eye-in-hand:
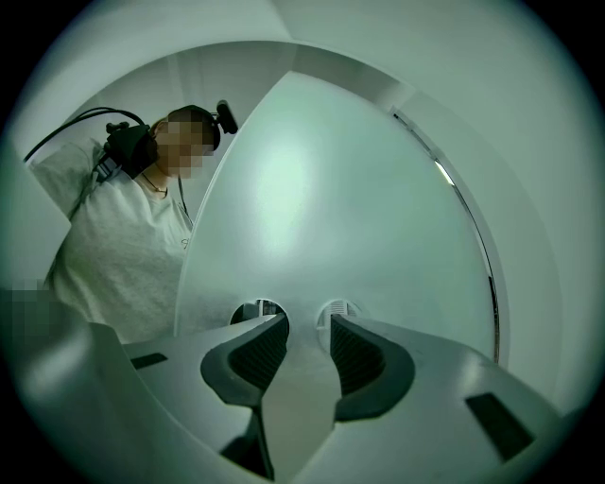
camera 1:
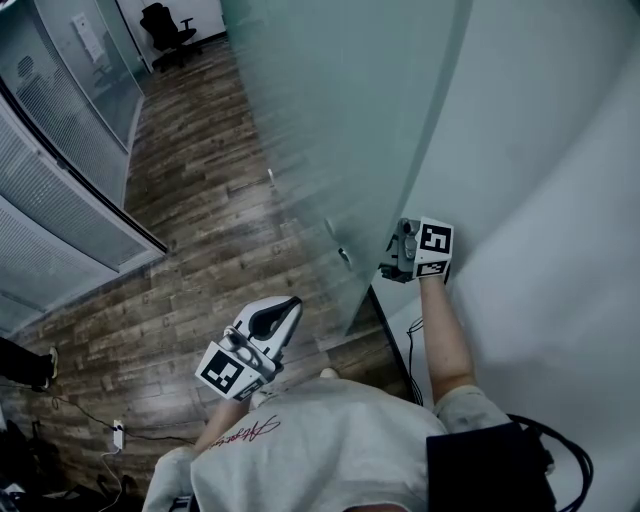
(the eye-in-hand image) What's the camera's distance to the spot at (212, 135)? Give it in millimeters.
approx. 270mm
